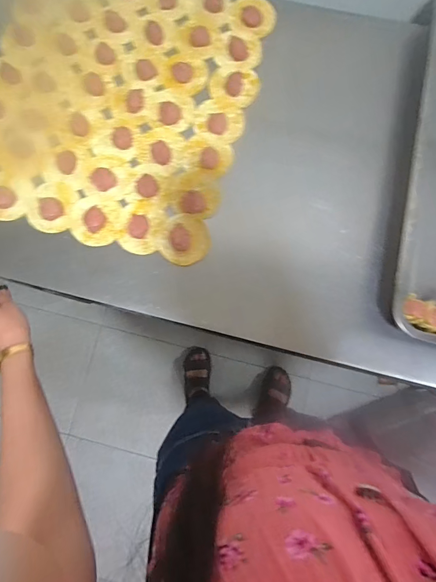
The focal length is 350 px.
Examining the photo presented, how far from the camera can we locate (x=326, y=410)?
126.3 cm

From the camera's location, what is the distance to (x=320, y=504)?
22.7 cm

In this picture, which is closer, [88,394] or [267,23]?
[267,23]

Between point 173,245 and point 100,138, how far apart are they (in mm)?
223

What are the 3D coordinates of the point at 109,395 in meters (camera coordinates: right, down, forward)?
(-0.389, 0.372, 1.239)

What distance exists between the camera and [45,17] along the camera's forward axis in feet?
1.86

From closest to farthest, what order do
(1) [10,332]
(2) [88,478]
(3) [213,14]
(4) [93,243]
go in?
(1) [10,332]
(4) [93,243]
(3) [213,14]
(2) [88,478]

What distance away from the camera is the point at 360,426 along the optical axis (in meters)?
1.23

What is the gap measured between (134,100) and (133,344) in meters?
0.88

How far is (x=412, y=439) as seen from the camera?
1.16 meters

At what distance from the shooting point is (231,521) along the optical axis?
0.701ft

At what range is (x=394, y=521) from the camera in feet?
0.76

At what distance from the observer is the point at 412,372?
53.2 centimetres

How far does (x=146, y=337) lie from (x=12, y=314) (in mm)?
845

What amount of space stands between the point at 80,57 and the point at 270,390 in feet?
3.65

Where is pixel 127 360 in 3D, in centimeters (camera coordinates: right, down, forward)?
(-33.0, 25.1, 125.6)

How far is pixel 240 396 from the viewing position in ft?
4.22

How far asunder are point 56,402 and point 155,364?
1.170 feet

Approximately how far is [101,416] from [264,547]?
45.67 inches

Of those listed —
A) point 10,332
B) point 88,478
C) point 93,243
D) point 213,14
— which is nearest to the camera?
point 10,332

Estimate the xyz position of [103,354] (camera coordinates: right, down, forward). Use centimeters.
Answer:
(-41.7, 23.0, 124.9)

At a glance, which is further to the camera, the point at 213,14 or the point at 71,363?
the point at 71,363

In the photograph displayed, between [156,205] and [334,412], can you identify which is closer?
[156,205]
